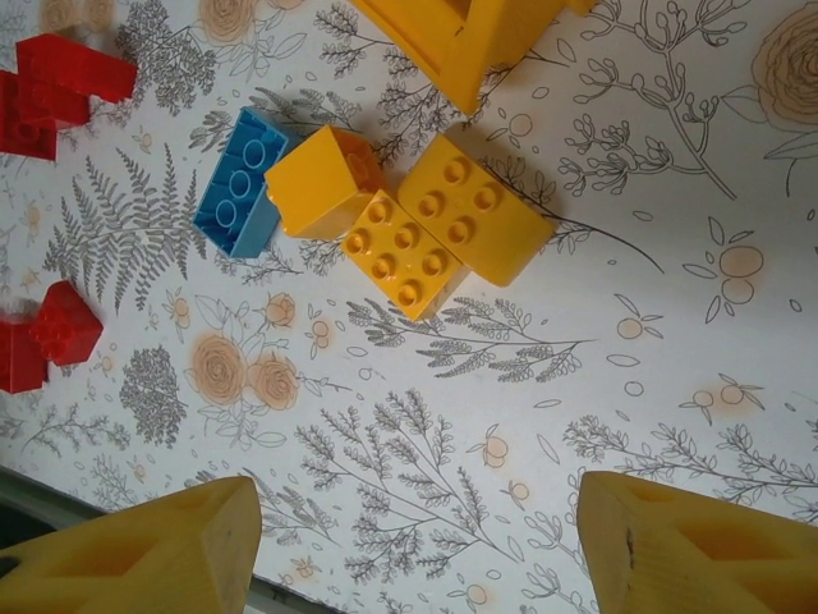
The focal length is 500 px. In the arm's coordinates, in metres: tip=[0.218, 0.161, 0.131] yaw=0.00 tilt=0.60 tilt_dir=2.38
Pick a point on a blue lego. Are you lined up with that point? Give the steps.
Blue lego: pixel (237, 216)
Spot straight below the gripper: (548, 382)
Gap right in the image: about -0.138 m
Gap up in the image: about 0.074 m
Image right, in the arm's axes = (cos(yaw), sin(yaw)) = (cos(0.00), sin(0.00)) = (1.000, 0.000)
Image up, in the arm's axes = (-sin(yaw), cos(yaw)) = (0.000, 1.000)
Move = gap right * image right + gap up * image up = -0.138 * (1.000, 0.000) + 0.074 * (0.000, 1.000) = (-0.138, 0.074) m
Target = tip + move = (0.218, 0.161) + (-0.138, 0.074) = (0.080, 0.235) m
Length of the move = sqrt((-0.138)^2 + 0.074^2) = 0.157 m
Lined up (within 0.02 m)? 0.157 >= 0.02, so no
